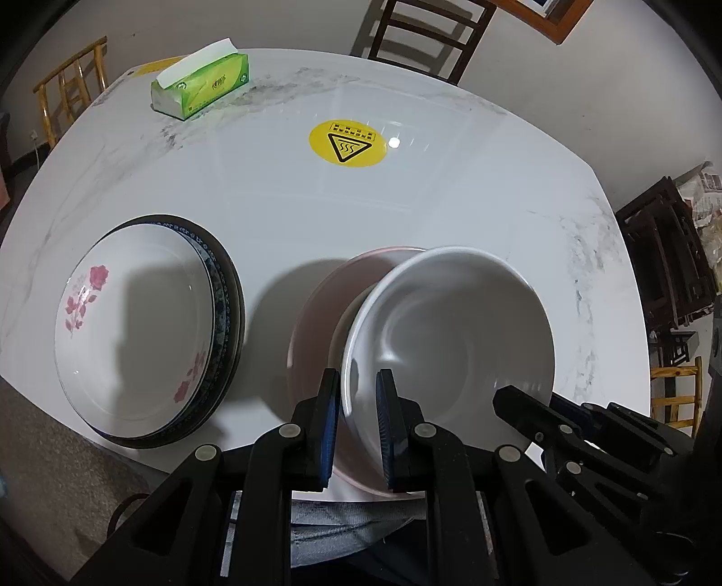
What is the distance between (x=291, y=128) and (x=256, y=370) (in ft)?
0.946

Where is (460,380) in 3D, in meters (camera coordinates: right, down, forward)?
(0.063, 0.046, 0.161)

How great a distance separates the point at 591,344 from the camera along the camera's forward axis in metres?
0.300

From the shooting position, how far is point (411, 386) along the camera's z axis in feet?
0.524

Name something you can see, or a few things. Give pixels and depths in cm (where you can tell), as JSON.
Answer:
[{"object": "round yellow warning sticker", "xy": [347, 143], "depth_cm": 30.0}, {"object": "pink plate", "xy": [315, 310], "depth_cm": 13.9}, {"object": "green tissue box", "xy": [203, 85]}, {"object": "white marble table", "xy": [451, 189], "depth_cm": 31.2}, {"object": "dark blue-rimmed plate", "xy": [227, 297], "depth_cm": 18.9}, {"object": "rose-patterned plate", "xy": [135, 325], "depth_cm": 18.2}]

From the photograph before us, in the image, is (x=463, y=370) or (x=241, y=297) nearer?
(x=463, y=370)

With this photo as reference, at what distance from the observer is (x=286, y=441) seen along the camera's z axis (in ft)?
0.237

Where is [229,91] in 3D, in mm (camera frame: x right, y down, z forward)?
(-199, -328, 294)

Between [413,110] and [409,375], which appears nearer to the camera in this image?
[409,375]

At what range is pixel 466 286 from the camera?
143 millimetres

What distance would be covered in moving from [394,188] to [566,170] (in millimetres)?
502

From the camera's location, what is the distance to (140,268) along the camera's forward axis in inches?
7.39

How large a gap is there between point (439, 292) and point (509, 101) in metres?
1.336

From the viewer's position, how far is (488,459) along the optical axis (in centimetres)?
6.7

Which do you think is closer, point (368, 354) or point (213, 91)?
point (368, 354)

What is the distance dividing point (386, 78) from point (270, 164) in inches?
12.91

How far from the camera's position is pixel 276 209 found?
0.250m

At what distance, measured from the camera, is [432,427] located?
7.8 cm
